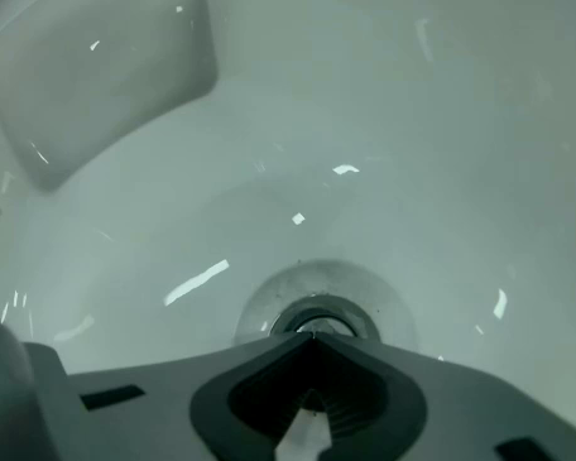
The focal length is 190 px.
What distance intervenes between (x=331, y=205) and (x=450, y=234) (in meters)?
0.18

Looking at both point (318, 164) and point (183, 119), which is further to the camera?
point (183, 119)

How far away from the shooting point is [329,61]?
0.989 ft

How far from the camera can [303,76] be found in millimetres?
299

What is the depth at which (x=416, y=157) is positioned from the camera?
0.25 m

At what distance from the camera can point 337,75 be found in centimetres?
29.4

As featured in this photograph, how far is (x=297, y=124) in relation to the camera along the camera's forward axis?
284 mm

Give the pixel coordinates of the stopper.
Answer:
[321,311]

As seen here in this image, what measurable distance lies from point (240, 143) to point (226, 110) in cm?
8.9

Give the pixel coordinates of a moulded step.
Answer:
(97,71)

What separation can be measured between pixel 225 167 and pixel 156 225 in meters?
0.14

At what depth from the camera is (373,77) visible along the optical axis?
287 mm

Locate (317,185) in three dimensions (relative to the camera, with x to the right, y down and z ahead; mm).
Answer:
(41, -64, 262)

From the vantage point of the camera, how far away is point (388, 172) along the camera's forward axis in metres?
0.25

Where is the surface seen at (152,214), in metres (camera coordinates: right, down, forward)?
(-0.217, -0.027, 0.278)

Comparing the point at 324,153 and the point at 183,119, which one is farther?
the point at 183,119

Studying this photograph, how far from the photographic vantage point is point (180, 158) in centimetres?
30.2

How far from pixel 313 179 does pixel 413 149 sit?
0.17 meters
